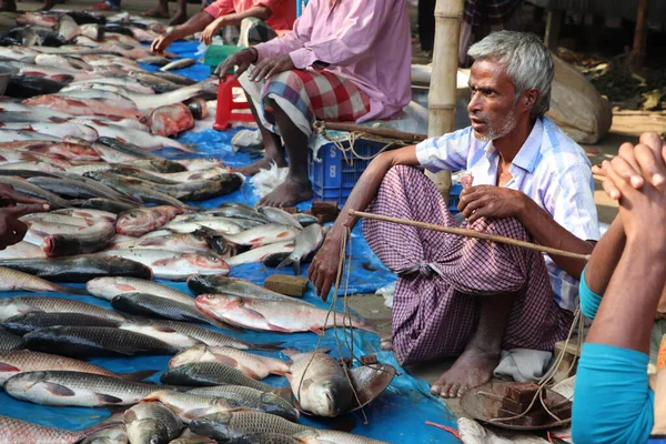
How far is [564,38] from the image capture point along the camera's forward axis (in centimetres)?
1343

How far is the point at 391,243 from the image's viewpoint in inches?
138

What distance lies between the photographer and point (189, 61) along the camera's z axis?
1062 cm

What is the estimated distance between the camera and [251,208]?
5395 millimetres

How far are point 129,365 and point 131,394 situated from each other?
403 mm

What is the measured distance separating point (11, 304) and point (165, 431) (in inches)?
51.0

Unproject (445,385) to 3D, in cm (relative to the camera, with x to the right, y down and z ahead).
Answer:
(43, 63, 333)

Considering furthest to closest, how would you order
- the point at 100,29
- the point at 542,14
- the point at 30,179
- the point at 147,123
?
1. the point at 542,14
2. the point at 100,29
3. the point at 147,123
4. the point at 30,179

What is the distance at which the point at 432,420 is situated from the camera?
3166mm

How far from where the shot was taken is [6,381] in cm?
313

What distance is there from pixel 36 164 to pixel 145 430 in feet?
11.2

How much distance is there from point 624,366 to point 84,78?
25.7ft

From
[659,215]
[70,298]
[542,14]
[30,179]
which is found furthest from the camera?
[542,14]

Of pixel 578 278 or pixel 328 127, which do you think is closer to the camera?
pixel 578 278

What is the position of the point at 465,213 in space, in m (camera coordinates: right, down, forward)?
(0.47, -0.03, 3.07)

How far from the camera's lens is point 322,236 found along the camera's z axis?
4.82m

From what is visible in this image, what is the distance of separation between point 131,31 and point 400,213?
9.60m

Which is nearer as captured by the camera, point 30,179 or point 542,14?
point 30,179

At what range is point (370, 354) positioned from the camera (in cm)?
368

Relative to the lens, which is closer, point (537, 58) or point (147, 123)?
point (537, 58)

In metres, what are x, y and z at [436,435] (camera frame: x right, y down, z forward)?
(0.37, 0.76, 3.06)

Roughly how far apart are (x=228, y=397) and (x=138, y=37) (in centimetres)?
1019

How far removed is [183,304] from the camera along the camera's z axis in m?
3.94
